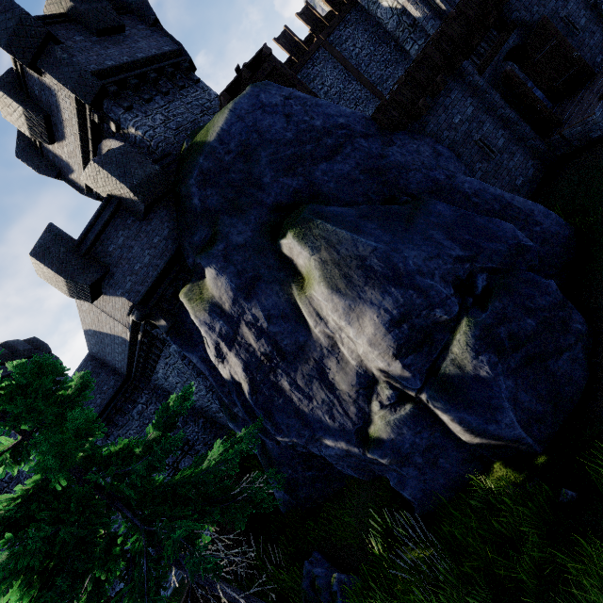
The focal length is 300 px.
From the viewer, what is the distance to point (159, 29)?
1283 centimetres

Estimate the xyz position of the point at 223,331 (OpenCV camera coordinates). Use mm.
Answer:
(-2095, 800, 8125)

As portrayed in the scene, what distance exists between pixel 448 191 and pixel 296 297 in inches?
193

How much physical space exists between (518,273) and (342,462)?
5.74 m

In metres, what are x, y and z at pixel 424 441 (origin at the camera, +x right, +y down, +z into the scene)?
(2.56, 2.91, 6.27)

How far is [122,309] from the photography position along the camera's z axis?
1073 centimetres

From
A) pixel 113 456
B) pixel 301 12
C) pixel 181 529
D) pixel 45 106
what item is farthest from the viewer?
pixel 301 12

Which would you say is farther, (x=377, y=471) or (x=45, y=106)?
(x=45, y=106)

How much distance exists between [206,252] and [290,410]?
4.78m

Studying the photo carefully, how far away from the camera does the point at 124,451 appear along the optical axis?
252 inches

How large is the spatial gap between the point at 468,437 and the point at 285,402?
4.06 m

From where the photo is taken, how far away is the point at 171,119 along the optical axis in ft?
38.4

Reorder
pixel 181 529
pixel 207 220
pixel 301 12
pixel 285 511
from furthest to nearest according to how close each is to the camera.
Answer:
pixel 301 12, pixel 285 511, pixel 207 220, pixel 181 529

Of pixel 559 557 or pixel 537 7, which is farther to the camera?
pixel 537 7

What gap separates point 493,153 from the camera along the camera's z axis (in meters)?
9.95

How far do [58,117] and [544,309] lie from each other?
1635 centimetres

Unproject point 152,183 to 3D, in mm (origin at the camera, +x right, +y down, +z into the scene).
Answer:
(-4597, -3640, 9281)

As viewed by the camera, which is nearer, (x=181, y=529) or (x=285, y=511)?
(x=181, y=529)

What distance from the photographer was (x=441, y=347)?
5.85 metres

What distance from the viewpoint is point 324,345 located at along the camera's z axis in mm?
7129

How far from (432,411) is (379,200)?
5235mm

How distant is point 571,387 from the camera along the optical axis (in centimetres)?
541

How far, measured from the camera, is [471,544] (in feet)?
16.2
